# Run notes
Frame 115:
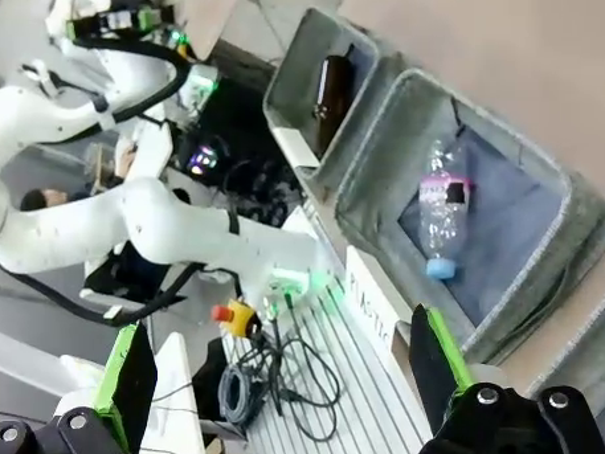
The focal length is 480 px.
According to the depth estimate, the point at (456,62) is 619 mm from the camera.
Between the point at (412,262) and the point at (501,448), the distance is 482 mm.
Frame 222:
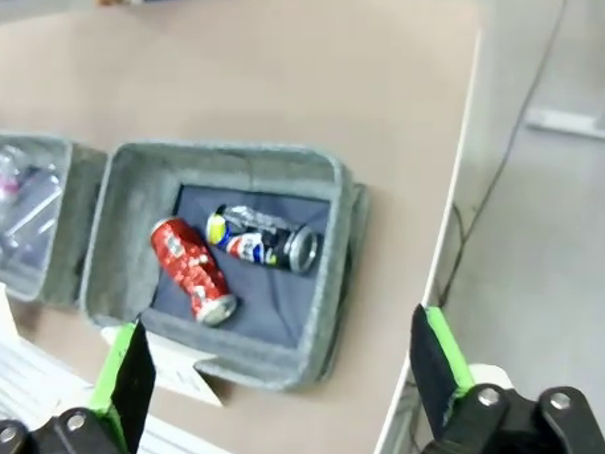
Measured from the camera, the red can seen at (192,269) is 525 mm away.
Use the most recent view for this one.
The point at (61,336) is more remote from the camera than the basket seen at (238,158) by 116 mm.
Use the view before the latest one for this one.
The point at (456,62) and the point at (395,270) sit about 300 mm from each other.
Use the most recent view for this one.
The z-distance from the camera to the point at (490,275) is 1128 mm.
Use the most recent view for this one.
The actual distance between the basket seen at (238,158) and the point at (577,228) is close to 959 mm.
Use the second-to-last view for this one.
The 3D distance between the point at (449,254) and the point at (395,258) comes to 81 mm.
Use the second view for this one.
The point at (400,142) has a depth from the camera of 508 mm.
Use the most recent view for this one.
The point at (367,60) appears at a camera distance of 553 mm.
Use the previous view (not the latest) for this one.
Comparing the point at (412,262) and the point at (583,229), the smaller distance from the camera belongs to the point at (583,229).
